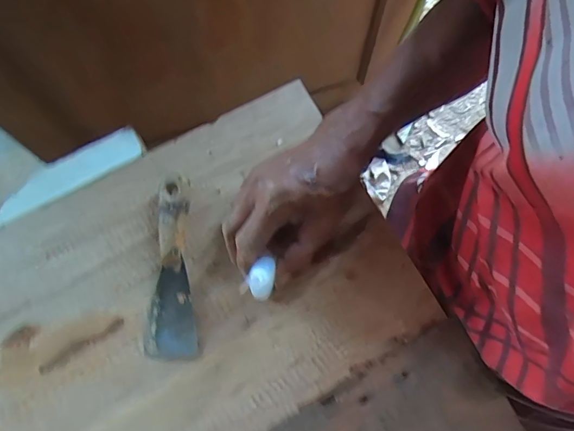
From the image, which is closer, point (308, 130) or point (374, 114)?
point (374, 114)

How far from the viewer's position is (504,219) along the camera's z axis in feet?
1.027

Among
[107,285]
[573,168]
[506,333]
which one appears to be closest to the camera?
[573,168]

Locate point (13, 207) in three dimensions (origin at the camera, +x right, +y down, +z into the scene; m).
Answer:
(-0.263, -0.008, 0.411)

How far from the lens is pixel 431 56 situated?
37.4cm

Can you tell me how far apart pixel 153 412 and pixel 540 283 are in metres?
0.320

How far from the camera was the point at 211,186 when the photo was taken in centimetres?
41.4

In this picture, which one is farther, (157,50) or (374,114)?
(157,50)

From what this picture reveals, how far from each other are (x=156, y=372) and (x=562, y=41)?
0.374 m

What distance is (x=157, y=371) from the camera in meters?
0.373

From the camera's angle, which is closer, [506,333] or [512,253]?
[512,253]

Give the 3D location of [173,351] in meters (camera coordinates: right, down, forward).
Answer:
(-0.100, 0.120, 0.376)

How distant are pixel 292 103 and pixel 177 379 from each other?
285 millimetres

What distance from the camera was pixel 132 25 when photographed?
854mm

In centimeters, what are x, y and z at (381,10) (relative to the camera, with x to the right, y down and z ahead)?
(22.1, -48.0, 100.1)

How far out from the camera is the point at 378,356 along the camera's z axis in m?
0.376

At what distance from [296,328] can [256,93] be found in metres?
0.854

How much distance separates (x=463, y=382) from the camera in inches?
14.57

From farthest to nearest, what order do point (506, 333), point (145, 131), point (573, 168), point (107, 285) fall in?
point (145, 131)
point (107, 285)
point (506, 333)
point (573, 168)

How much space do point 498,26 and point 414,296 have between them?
227 millimetres

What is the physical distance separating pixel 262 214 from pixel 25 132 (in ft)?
2.936

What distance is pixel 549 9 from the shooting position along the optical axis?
23.2 centimetres

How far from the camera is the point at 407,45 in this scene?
0.389 meters
